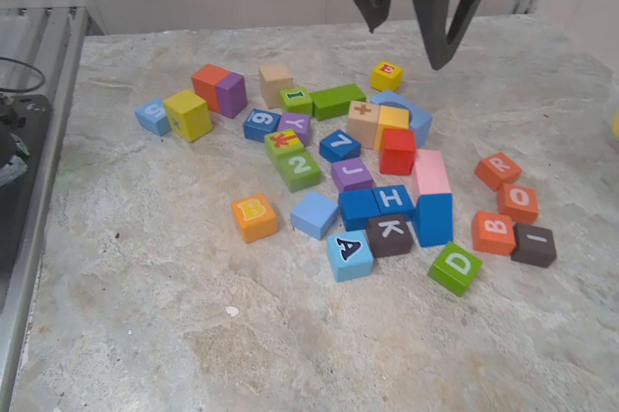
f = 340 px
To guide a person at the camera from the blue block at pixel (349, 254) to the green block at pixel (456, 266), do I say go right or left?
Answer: right
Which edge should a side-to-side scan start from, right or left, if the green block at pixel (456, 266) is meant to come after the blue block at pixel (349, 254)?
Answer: left
